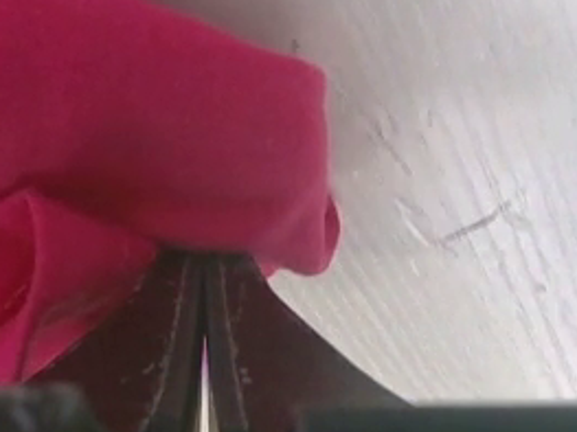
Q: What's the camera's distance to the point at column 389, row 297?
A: 16.0 centimeters
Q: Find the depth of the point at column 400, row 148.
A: 13.4 centimeters
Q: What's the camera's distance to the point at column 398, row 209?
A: 14.4 centimeters
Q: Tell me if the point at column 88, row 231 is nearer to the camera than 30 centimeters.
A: Yes
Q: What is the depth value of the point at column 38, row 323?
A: 12.3 centimeters
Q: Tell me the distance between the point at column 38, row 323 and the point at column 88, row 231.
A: 1.6 centimeters
